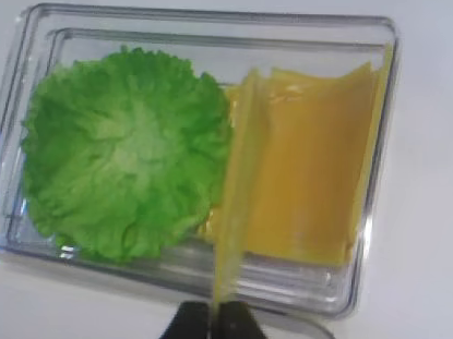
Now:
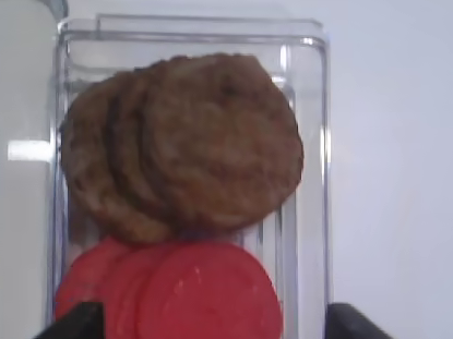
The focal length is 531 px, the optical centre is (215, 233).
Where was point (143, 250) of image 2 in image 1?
out of view
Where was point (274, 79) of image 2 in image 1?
out of view
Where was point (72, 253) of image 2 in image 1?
out of view
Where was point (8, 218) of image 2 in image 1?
out of view
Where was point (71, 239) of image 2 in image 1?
out of view
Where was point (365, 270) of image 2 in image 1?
out of view
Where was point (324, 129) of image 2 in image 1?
out of view
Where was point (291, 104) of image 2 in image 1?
out of view
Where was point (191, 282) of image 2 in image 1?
out of view
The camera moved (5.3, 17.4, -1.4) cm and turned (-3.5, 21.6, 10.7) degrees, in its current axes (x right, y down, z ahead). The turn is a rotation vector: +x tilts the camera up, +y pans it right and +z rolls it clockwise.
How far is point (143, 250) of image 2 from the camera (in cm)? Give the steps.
Same point in image 1: out of view, so can't triangulate
Depth by eye ≈ 26.2 cm
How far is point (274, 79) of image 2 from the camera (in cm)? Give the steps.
Same point in image 1: out of view, so can't triangulate
Depth by eye ≈ 29.5 cm
